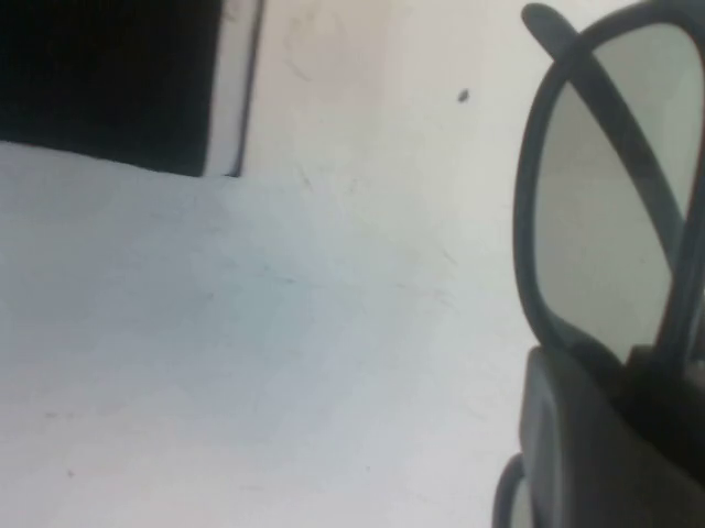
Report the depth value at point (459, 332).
I'd estimate 0.229 m.
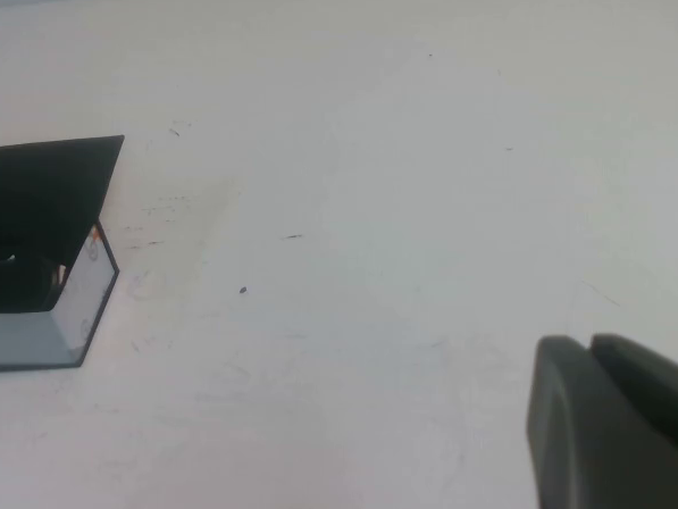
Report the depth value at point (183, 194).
I'd estimate 0.412 m.
